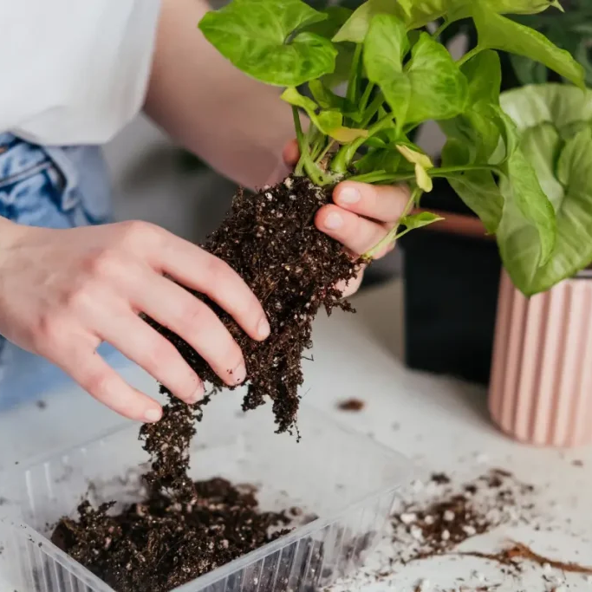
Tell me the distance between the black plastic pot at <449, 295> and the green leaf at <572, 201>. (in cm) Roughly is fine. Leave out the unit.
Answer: 16
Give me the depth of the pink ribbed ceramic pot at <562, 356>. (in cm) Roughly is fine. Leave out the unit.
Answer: 82
